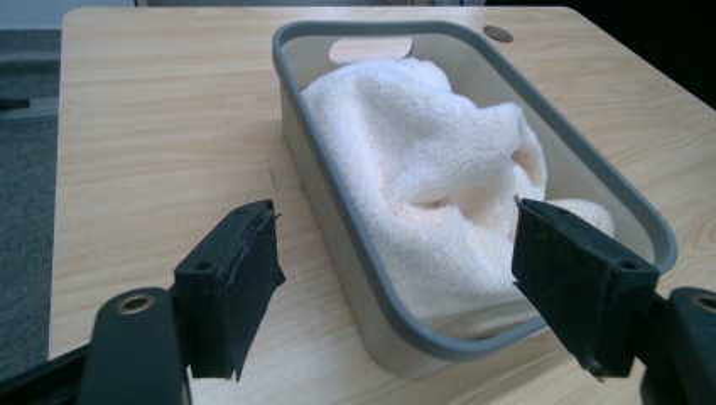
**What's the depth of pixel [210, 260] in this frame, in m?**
0.070 meters

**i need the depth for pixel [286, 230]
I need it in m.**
0.274 meters

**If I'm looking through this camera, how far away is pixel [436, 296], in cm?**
18.5 centimeters

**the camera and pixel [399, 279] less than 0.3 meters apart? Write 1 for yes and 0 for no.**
1

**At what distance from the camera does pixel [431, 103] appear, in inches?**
7.9 inches

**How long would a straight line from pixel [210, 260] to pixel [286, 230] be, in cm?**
20.6 centimeters

